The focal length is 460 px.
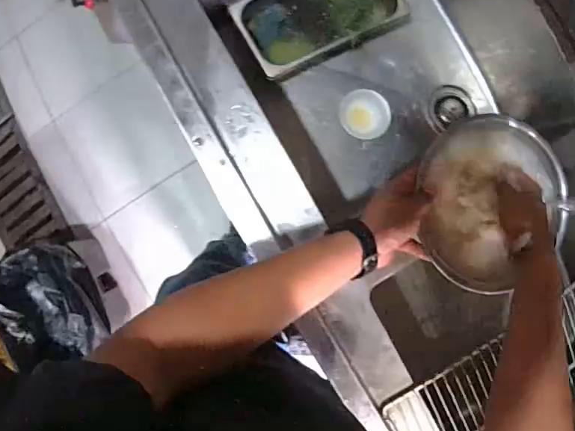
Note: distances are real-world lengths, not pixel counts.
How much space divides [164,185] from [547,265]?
1.092m

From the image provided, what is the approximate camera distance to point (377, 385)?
63.9cm

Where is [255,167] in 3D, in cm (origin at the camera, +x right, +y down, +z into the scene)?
(-4.4, -6.5, 61.7)

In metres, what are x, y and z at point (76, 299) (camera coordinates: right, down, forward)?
(-0.509, 0.187, 1.011)

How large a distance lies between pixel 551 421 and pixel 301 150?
2.225 feet

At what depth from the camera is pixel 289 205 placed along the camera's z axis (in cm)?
62.0

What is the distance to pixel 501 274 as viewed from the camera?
0.557m

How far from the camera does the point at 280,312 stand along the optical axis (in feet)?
1.410

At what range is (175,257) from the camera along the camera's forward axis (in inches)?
50.76

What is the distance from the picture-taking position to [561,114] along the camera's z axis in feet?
2.261

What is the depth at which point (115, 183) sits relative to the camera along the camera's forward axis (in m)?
1.344

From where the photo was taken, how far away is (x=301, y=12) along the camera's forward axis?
33.13 inches

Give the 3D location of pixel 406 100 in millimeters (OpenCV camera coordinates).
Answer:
(242, -244, 919)

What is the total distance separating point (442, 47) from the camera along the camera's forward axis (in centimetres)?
91.5
